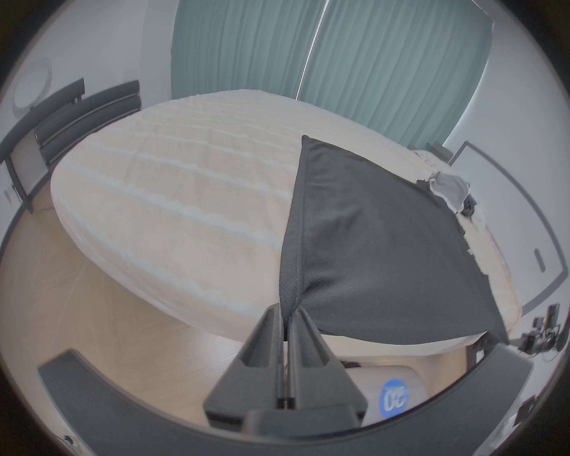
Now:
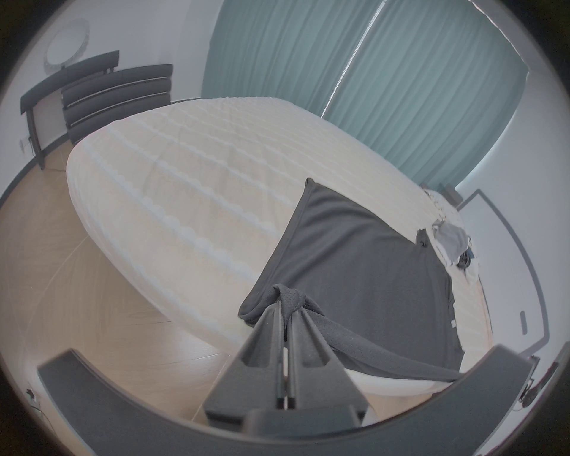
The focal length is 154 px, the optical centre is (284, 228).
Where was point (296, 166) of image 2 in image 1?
[279, 137]
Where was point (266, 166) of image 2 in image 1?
[248, 139]
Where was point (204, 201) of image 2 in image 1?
[189, 175]
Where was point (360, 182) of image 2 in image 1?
[348, 145]
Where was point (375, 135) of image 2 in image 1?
[353, 108]
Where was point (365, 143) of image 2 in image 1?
[345, 116]
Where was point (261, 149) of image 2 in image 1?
[240, 127]
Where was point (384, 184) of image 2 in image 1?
[373, 146]
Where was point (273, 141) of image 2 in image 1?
[251, 120]
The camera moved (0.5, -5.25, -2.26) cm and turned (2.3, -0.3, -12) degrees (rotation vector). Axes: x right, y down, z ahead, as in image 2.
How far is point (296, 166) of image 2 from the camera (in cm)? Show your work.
Same point in image 1: (279, 137)
Lens distortion: too large to triangulate
Depth by eye ≈ 38.2 cm
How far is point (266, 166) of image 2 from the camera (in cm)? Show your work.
Same point in image 1: (248, 139)
Lens distortion: too large to triangulate
Depth by eye ≈ 33.1 cm
